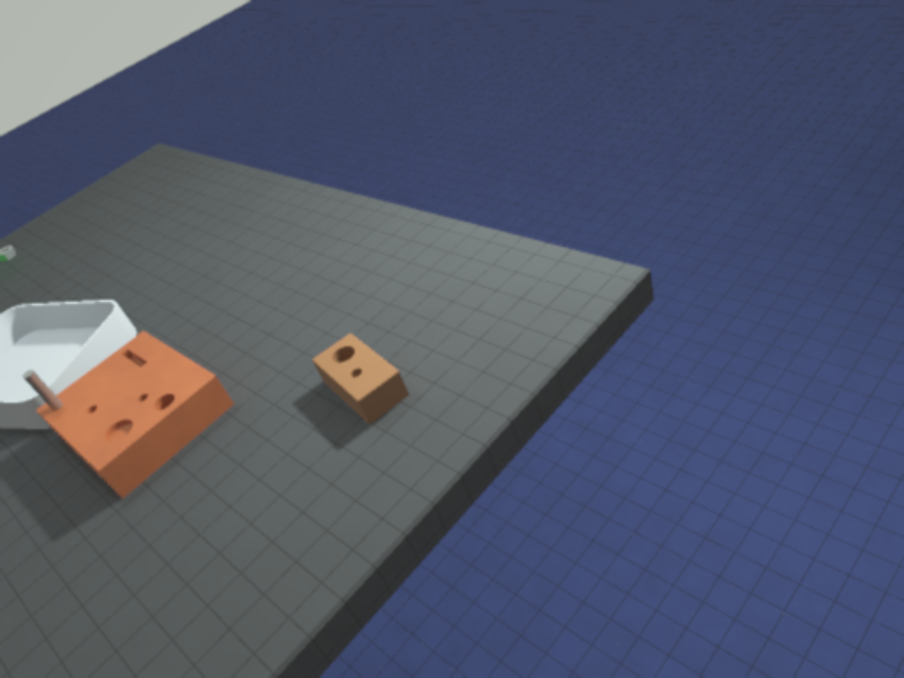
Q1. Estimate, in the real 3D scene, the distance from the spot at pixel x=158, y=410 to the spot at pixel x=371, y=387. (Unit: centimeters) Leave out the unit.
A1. 15

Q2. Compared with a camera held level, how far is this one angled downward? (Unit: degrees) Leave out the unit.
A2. 39

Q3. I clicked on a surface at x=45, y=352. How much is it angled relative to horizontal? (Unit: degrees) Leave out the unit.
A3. 0

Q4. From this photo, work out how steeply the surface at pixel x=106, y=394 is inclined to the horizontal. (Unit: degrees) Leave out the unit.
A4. 0

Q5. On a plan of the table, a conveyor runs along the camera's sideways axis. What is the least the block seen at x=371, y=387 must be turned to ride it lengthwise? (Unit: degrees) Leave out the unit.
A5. 52

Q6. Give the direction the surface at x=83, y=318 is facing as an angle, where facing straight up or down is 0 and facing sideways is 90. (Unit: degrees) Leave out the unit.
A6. 88

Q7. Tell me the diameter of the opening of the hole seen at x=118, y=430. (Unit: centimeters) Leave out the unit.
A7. 2

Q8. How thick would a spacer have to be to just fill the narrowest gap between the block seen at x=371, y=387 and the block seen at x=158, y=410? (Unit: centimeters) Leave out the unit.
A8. 7

